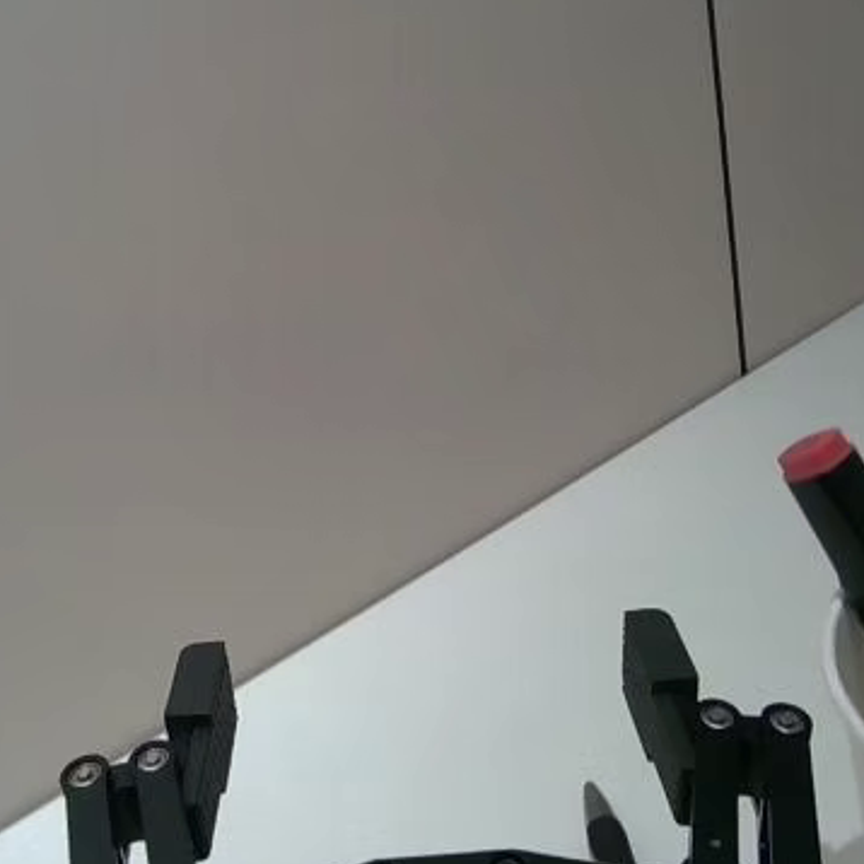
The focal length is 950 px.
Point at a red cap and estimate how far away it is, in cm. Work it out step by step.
Location: (824, 452)
Edges: (782, 472), (846, 439)
Size in the image = √((846 - 782)² + (472 - 439)²) = 72 px
Physical size ≈ 1.4 cm
Distance from the camera = focal length · physical size / size in the image = 950 · 1.4 / 72 = 18.5 cm
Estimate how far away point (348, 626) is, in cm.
41.3
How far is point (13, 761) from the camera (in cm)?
35.1
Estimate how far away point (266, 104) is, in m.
0.347
